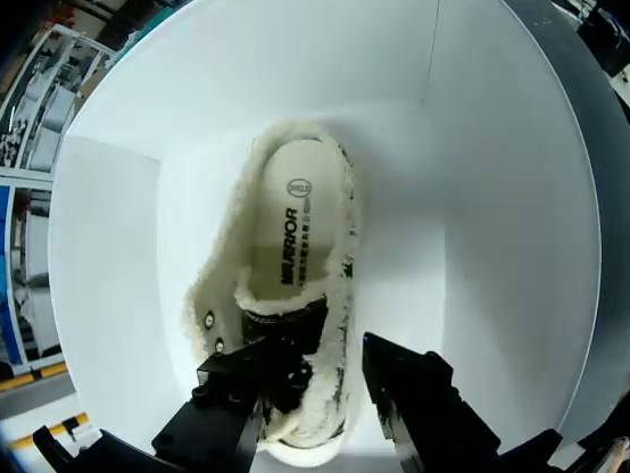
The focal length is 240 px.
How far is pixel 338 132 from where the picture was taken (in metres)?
0.181

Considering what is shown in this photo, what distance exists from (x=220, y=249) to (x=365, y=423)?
19.2cm

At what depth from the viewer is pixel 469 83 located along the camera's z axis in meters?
0.070

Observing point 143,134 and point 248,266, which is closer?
point 248,266

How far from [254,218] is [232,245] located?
0.102ft

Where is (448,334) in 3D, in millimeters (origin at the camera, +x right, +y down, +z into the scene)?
(94, 68, 140)

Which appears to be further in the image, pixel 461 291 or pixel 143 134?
pixel 143 134

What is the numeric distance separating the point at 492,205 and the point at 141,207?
11.81 inches

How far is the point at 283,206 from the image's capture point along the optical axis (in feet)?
0.514

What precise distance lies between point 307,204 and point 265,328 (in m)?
0.081

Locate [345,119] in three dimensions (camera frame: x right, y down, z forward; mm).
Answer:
(24, -96, 180)

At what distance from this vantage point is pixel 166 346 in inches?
9.02

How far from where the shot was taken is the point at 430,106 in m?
0.140

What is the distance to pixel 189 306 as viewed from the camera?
9.0 cm

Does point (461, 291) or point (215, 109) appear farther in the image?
point (215, 109)

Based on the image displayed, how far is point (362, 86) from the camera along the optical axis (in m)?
0.146

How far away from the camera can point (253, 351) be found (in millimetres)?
83

